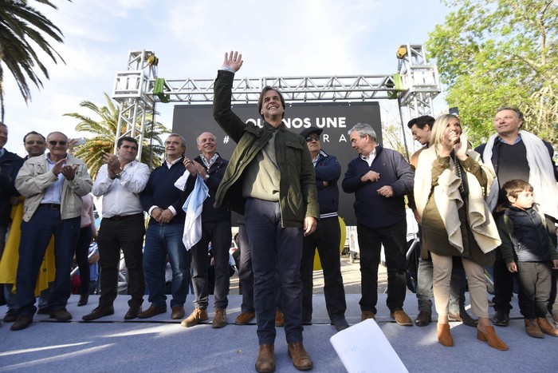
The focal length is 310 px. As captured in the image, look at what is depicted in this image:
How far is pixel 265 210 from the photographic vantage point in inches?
86.4

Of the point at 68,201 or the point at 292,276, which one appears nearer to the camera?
the point at 292,276

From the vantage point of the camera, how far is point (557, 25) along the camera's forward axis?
36.3ft

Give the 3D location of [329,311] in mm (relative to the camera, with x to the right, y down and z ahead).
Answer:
(447, 1106, 2740)

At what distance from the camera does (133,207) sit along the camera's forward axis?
3215 millimetres

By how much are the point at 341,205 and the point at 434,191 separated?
4.66 metres

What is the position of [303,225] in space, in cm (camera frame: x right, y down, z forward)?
(18, 28, 226)

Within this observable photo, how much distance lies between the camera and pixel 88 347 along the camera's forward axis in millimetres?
2359

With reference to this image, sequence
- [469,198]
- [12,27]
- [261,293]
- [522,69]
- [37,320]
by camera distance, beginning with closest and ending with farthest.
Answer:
[261,293] < [469,198] < [37,320] < [12,27] < [522,69]

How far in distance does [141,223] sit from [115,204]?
31 centimetres

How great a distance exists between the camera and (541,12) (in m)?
11.2

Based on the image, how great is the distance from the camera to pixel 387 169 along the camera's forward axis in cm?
306

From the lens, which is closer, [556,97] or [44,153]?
[44,153]

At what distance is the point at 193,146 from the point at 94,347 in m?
5.60

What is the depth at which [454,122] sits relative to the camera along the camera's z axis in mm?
2535

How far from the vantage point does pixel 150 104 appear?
8289 mm

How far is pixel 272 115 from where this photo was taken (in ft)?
7.97

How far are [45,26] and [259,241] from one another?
34.3 feet

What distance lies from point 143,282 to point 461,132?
3.31 metres

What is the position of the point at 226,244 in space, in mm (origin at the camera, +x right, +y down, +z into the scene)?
(-512, 563, 3039)

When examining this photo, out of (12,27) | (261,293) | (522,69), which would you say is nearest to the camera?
(261,293)

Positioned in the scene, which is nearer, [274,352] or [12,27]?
[274,352]

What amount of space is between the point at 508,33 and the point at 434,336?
538 inches
